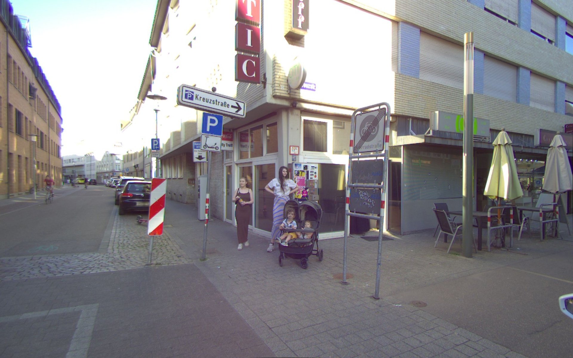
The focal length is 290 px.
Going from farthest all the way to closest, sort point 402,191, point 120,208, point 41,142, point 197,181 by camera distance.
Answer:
point 41,142 → point 120,208 → point 197,181 → point 402,191

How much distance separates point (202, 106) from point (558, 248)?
330 inches

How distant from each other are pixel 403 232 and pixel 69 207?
15.0 m

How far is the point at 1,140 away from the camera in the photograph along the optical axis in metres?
21.7

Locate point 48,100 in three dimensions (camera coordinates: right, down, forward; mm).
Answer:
(-35728, -11627, 43778)

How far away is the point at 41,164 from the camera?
3784 cm

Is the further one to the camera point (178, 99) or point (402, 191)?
point (402, 191)

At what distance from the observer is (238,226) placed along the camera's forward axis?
6.59 m

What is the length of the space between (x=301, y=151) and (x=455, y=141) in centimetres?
454

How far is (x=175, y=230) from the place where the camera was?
8831mm

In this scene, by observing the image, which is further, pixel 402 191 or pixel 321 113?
pixel 402 191

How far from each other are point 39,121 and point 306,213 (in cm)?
4430

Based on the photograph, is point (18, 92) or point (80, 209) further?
point (18, 92)

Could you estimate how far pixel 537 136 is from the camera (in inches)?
424

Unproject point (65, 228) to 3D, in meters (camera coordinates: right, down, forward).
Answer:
(-6.34, 1.30, 8.35)

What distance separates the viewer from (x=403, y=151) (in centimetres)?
828

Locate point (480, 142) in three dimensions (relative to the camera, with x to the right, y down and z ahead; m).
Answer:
(5.79, -1.12, 8.87)

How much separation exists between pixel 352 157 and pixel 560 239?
7.07m

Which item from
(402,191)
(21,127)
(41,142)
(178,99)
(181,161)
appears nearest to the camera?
(178,99)

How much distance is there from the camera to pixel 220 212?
10639 mm

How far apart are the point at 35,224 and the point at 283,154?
27.2 ft

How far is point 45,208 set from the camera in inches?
546

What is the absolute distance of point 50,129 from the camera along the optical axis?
45.3 meters
